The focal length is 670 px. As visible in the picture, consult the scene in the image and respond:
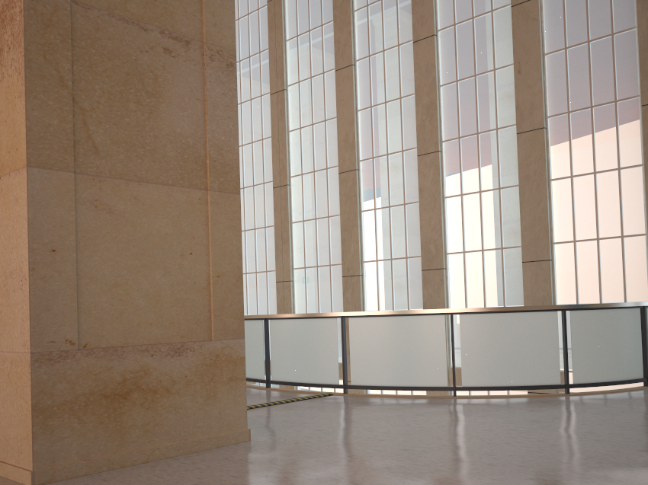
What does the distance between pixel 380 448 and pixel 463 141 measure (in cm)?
1297

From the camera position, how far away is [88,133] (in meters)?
8.22

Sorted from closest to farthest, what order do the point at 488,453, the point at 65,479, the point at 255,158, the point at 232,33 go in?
the point at 65,479, the point at 488,453, the point at 232,33, the point at 255,158

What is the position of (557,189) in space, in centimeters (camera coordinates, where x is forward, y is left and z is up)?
(1770, -612, 137)

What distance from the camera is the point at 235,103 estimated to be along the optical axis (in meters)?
9.88

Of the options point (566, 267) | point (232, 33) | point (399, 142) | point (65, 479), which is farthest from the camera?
point (399, 142)

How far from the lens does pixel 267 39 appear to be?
26096mm

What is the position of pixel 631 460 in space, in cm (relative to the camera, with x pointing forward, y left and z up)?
(740, -347, -246)

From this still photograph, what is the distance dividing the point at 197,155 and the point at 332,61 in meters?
15.3

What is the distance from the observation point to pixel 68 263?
7.84 m

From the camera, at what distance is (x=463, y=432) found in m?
9.41

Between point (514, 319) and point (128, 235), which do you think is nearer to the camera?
point (128, 235)

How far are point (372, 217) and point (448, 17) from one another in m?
6.43

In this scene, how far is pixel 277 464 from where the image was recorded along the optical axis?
25.7 feet

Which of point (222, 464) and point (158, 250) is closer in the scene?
point (222, 464)

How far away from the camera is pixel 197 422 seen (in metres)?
8.85

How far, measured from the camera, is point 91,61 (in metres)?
8.37

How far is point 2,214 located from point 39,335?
5.21 feet

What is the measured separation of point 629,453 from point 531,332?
5380mm

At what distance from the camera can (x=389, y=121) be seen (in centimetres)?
2178

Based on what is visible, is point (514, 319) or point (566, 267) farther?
point (566, 267)

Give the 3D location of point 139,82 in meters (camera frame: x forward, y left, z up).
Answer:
(8.81, 2.34, 2.03)

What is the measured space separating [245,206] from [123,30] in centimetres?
1791
